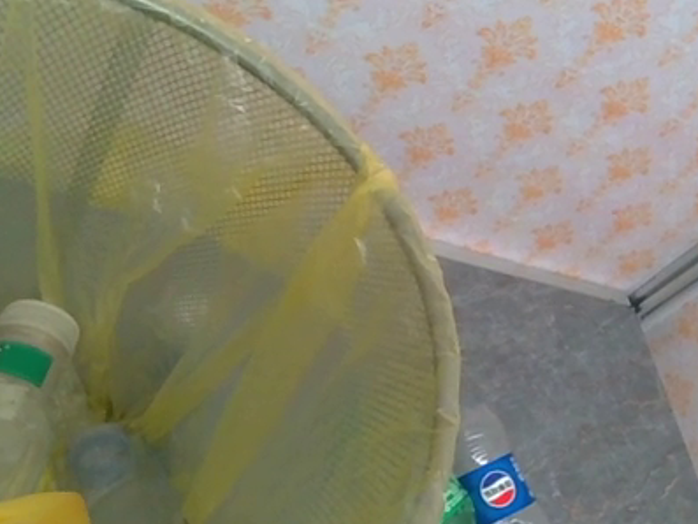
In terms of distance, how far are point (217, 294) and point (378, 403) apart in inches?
4.47

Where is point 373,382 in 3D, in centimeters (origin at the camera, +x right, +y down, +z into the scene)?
(1.0, 4.6, 26.4)

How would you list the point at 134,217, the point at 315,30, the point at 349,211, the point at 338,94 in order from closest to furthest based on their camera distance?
the point at 349,211, the point at 134,217, the point at 315,30, the point at 338,94

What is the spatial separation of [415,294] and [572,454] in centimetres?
46.9

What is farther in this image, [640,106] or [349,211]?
[640,106]

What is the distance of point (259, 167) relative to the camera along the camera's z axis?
0.972ft

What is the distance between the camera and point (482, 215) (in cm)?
74.3

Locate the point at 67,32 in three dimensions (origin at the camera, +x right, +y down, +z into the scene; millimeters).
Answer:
(-105, -86, 270)

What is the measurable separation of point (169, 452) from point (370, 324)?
185 mm

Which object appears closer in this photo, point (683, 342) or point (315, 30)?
point (315, 30)

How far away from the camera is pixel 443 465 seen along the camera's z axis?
208 millimetres

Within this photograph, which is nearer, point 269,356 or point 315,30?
point 269,356

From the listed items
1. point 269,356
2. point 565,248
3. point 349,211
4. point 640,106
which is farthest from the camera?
point 565,248

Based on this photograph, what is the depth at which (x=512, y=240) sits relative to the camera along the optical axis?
0.780m

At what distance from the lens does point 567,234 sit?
2.574 feet

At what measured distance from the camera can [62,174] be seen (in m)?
0.321

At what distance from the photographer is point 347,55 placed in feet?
1.852

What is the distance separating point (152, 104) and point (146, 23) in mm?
35

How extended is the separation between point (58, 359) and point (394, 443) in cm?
22.2

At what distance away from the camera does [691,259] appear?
0.826m

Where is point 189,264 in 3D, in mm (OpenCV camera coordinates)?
(-75, 1, 337)

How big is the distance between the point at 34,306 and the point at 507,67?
1.356ft

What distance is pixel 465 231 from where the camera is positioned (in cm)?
75.9
